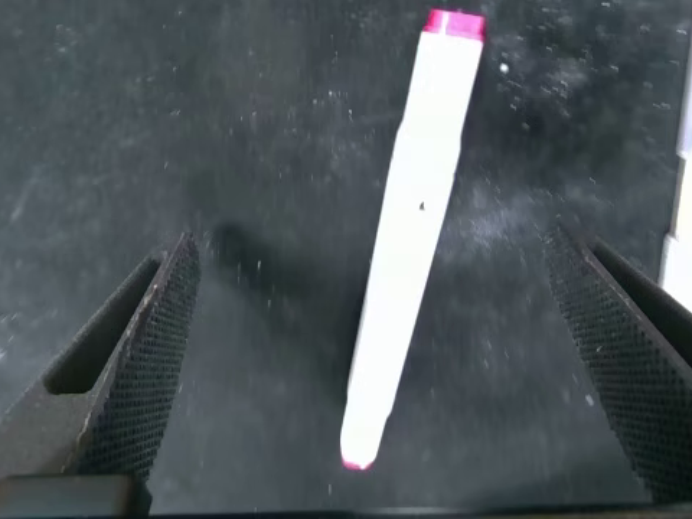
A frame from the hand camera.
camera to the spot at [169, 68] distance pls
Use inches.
4.6

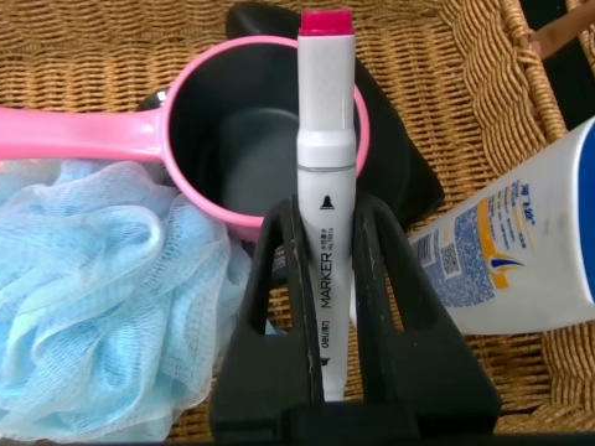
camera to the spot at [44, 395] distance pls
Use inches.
5.4

